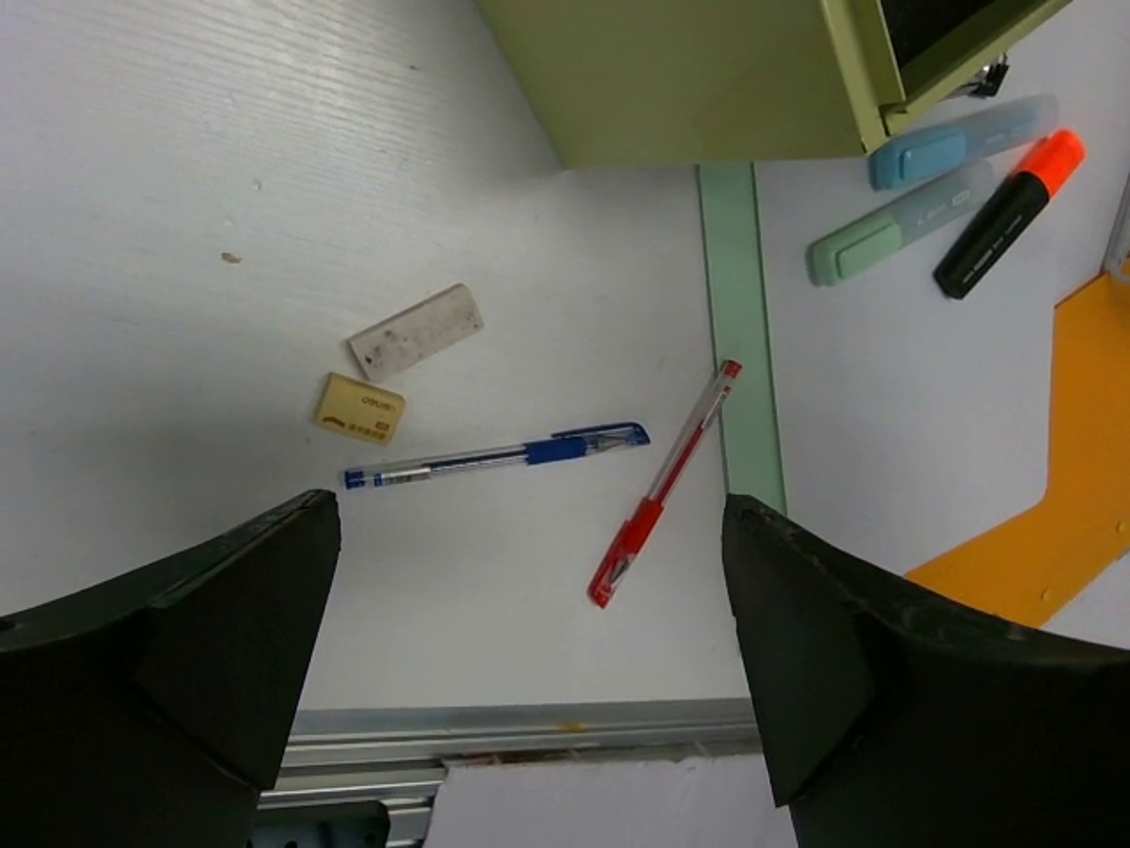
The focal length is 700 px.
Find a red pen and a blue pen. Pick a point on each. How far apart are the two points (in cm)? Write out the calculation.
Red pen: at (638, 529), depth ~ 36.8 cm
Blue pen: at (613, 437), depth ~ 34.6 cm
Gap across the image ~ 5.1 cm
Depth gap = 36.8 - 34.6 = 2.2 cm
Total distance = sqrt(gap across the image**2 + depth gap**2) = sqrt(5.1**2 + 2.2**2) = 5.6 cm
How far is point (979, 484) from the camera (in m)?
0.462
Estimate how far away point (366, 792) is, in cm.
36.7
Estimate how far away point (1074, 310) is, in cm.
44.8
